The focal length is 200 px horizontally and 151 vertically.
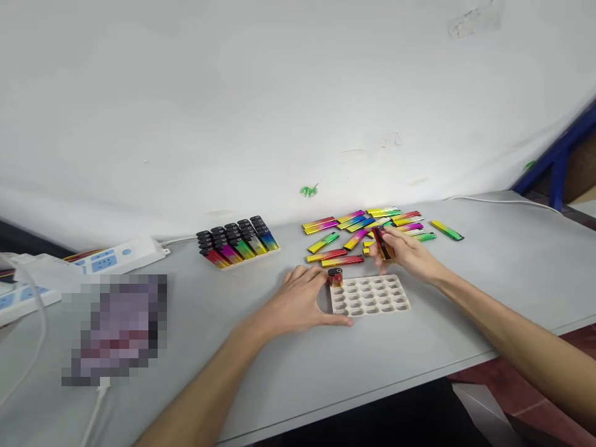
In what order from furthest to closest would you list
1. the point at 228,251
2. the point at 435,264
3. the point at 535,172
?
1. the point at 535,172
2. the point at 228,251
3. the point at 435,264

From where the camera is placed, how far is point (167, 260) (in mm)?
466

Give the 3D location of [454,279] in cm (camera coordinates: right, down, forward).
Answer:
(21.4, 10.2, 23.2)

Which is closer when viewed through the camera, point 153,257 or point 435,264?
point 435,264

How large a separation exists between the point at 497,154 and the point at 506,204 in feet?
0.658

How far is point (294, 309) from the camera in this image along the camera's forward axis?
26.3 cm

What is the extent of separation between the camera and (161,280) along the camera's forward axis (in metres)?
0.394

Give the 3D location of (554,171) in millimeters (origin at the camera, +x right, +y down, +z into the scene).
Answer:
(672, -184, 390)

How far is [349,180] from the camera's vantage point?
1.366ft

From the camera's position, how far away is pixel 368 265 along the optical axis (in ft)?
1.169

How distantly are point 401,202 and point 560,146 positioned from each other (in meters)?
0.428

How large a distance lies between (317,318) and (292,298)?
0.159 ft

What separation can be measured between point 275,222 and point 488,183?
618 mm

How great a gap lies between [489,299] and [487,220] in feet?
1.451

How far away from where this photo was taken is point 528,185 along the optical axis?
0.463 m

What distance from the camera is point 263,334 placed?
0.245 meters

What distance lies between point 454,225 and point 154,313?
0.765m

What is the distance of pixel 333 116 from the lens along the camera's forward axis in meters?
0.332

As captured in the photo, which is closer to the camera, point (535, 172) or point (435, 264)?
point (435, 264)

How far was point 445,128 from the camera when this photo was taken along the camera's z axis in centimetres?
32.7

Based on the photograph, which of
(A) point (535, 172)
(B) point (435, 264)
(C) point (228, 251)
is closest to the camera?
(B) point (435, 264)

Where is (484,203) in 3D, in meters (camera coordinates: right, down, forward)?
(0.546, -0.080, 0.480)
